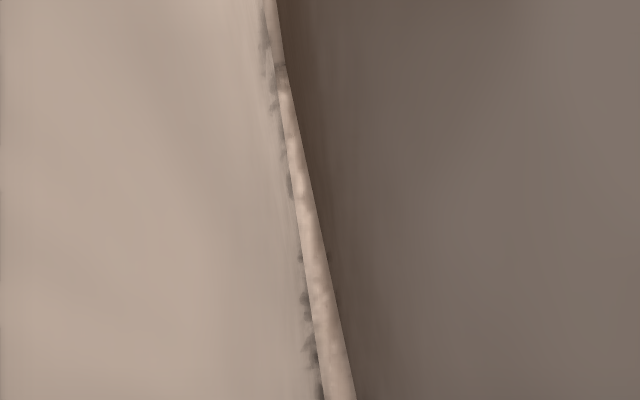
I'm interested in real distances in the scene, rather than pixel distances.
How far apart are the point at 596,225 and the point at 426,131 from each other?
10.2cm

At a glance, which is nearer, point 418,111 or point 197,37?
point 197,37

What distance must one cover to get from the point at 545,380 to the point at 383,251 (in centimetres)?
20.6

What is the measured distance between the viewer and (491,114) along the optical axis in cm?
11.6

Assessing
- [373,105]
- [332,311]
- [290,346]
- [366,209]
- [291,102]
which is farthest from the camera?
[291,102]

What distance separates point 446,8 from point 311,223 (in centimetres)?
134.0

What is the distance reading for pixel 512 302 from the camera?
0.400 feet

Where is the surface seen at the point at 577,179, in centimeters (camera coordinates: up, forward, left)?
(0.6, 8.5, -7.1)

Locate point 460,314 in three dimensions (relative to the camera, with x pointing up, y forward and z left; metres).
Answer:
(-0.062, 0.168, -0.076)

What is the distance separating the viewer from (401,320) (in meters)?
0.29

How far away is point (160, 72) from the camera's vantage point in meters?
0.06

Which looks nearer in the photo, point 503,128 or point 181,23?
point 181,23

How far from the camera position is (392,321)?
327 millimetres

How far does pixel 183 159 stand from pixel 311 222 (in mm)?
1396

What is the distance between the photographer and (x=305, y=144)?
1520 millimetres

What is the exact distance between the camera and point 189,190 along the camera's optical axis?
69 millimetres

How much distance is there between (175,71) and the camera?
0.240 feet

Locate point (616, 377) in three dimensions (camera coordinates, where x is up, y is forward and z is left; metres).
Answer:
(-0.048, 0.083, -0.080)

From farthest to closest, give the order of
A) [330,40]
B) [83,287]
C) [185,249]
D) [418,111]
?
[330,40] → [418,111] → [185,249] → [83,287]

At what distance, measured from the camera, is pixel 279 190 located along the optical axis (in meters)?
0.42

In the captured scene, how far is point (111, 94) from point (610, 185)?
4.21 inches

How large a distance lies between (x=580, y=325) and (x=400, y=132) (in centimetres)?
14.8
